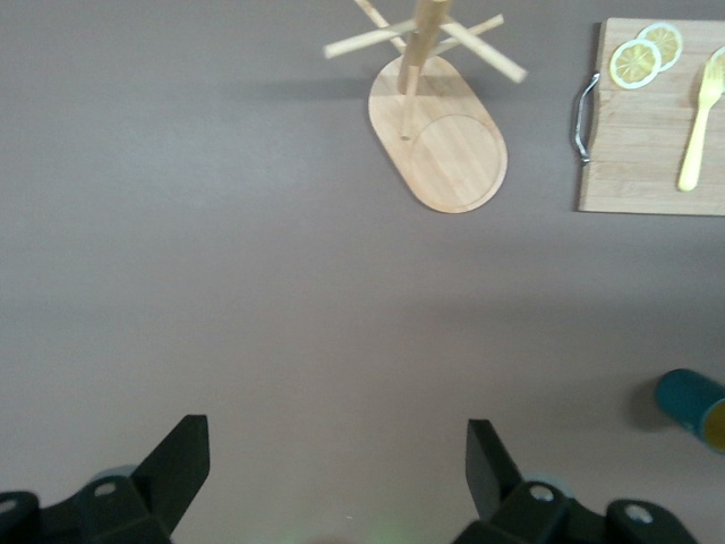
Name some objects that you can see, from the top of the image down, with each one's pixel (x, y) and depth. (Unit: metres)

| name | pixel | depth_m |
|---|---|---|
| lemon slice | [667, 39] | 0.544 |
| lemon slice | [636, 62] | 0.548 |
| yellow fork | [707, 103] | 0.555 |
| wooden cutting board | [639, 138] | 0.570 |
| wooden mug rack | [444, 143] | 0.577 |
| teal cup | [690, 398] | 0.589 |

